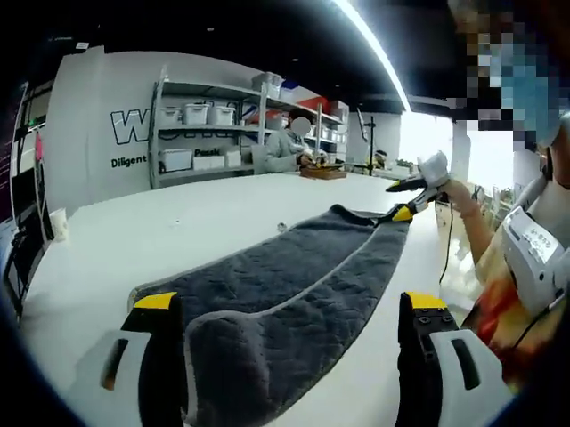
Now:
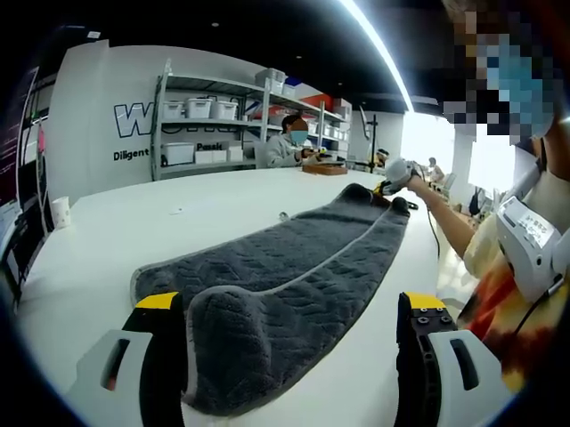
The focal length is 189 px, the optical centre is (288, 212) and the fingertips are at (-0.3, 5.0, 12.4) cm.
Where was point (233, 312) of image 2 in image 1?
[230, 339]
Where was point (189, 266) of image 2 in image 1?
[186, 284]
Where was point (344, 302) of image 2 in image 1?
[343, 322]
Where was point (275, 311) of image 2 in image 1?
[273, 333]
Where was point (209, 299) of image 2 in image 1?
[206, 326]
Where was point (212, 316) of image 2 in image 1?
[209, 342]
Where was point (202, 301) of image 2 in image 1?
[199, 327]
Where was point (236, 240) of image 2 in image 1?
[234, 255]
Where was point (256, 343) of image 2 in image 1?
[254, 370]
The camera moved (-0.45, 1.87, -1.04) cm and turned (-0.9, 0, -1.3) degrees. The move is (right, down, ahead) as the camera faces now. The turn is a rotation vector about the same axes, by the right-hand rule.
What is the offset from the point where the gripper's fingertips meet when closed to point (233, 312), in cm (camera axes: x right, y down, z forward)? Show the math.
In image 1: (230, 339)
Lens distortion: too large to triangulate
Depth by eye ≈ 14.3 cm
Right of the camera ≈ -4.8 cm
Down from the camera ≈ 8.7 cm
Offset = (right, down, depth) - fingertips = (-4.8, 8.7, 14.3) - (-0.3, 5.0, 12.4) = (-4.5, 3.7, 1.9) cm
Would the fingertips close on that exact spot? no
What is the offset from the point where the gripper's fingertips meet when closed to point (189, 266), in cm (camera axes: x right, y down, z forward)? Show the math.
In image 1: (186, 284)
Lens distortion: too large to triangulate
Depth by eye ≈ 24.2 cm
Right of the camera ≈ -14.6 cm
Down from the camera ≈ 7.9 cm
Offset = (right, down, depth) - fingertips = (-14.6, 7.9, 24.2) - (-0.3, 5.0, 12.4) = (-14.3, 2.9, 11.8) cm
Would the fingertips close on that exact spot? no
